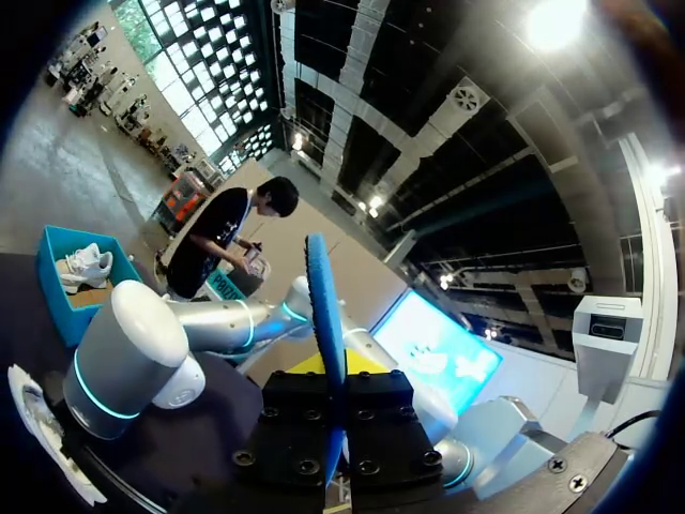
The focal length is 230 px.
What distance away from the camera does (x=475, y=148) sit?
3.800 metres

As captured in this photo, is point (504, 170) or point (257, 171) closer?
point (257, 171)

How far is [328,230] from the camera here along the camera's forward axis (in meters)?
2.247

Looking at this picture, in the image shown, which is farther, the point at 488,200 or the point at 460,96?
the point at 488,200

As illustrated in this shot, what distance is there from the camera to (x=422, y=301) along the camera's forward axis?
5.909 feet

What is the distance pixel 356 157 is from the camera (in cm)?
667.9

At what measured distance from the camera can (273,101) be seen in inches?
270.88

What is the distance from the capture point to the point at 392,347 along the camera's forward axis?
1.743 meters

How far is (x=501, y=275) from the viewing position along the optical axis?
567.5cm

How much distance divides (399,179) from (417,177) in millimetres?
651

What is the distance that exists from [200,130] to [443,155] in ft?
25.924

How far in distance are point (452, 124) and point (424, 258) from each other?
517.2 centimetres

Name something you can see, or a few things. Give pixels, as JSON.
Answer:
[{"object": "insole", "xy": [321, 289]}]

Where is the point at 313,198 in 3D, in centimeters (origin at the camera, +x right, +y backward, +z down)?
(-107.3, -854.1, -248.8)

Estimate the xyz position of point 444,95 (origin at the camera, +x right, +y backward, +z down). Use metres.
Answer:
(2.065, -3.233, -3.308)

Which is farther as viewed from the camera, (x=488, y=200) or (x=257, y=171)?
(x=488, y=200)

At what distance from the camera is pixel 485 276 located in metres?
6.305

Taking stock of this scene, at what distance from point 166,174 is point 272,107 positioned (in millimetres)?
4808
